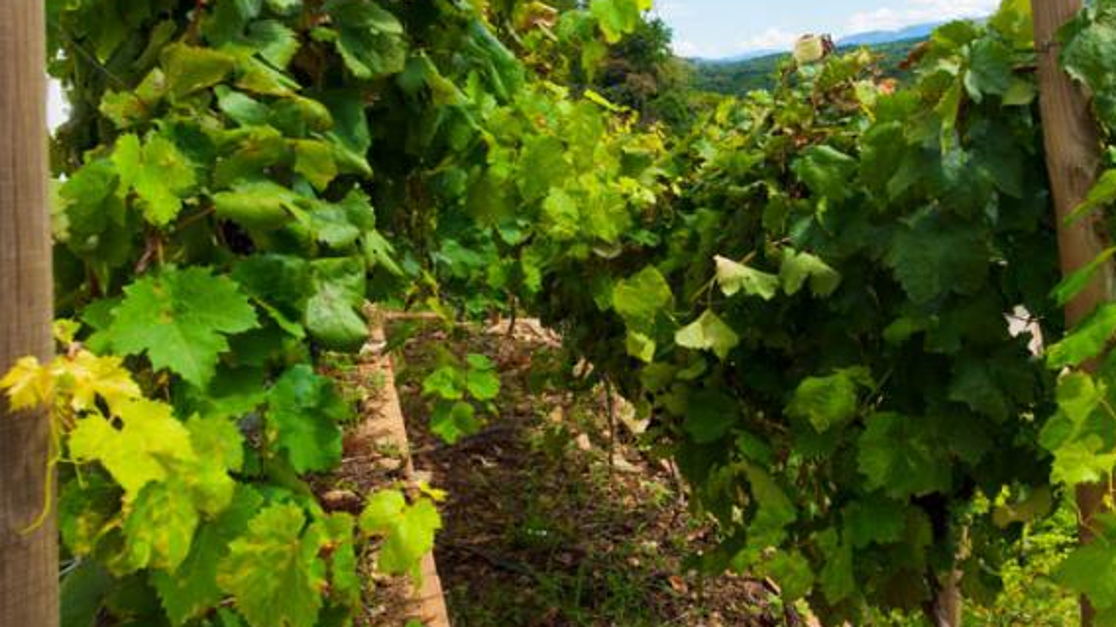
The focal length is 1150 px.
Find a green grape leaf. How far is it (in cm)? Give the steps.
Position in the image: (181, 319)
Endpoints: (107, 331), (254, 313)
Span in pixels = sqrt((254 - 107)**2 + (331 - 313)**2) = 148 px
Physical span ~ 13.0 cm
Distance = focal length * physical span / span in pixels = 1150 * 13.0 / 148 = 101.0 cm
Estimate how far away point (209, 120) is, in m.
1.15
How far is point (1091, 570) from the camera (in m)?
1.22
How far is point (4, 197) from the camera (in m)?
0.90
